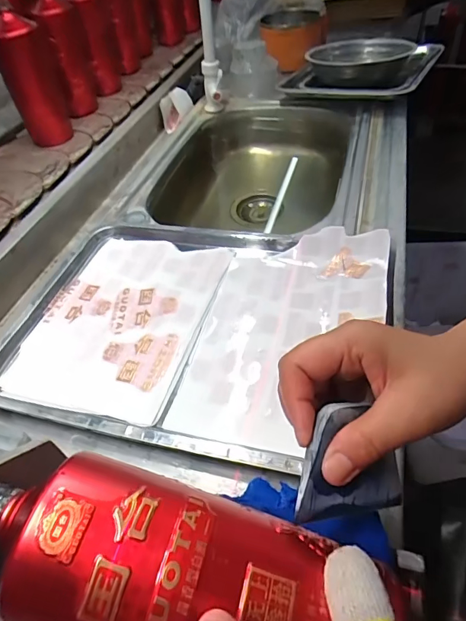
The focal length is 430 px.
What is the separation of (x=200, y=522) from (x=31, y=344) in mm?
328

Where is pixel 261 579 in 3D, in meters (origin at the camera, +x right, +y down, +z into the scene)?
(0.012, 0.119, 0.196)

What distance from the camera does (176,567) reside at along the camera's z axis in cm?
19.4

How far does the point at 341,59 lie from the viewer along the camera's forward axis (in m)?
0.953

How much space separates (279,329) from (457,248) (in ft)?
2.984

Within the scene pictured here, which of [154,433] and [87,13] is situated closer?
[154,433]

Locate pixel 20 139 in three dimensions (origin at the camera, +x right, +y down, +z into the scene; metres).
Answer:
(-0.401, -0.323, 0.782)

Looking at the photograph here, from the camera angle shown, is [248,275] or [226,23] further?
[226,23]

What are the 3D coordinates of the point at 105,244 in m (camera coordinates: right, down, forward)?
(-0.173, -0.091, 0.571)

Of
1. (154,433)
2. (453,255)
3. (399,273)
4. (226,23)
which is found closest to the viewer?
(154,433)

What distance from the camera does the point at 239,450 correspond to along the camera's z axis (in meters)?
0.339

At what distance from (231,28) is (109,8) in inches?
10.34

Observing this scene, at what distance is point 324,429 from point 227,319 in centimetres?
23.5

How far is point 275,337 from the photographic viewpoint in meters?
0.432

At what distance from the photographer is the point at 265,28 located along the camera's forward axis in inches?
35.47

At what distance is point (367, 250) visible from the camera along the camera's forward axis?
0.488 m

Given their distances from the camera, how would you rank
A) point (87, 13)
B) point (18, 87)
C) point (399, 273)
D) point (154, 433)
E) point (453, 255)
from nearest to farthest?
point (154, 433)
point (399, 273)
point (18, 87)
point (87, 13)
point (453, 255)

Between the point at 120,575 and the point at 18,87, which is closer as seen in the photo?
the point at 120,575

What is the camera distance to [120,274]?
1.713 ft

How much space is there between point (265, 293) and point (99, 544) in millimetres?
322

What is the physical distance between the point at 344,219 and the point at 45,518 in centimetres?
46.6

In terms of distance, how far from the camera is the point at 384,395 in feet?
0.762

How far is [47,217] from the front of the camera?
600 millimetres
